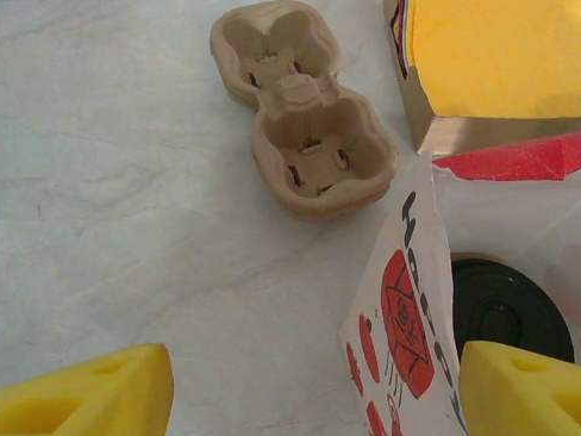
sensor-to-cardboard cup carrier near <300, 107> distance	38.2 cm.
sideways move to the cardboard cup carrier near <300, 107>	Left by 0.9 cm.
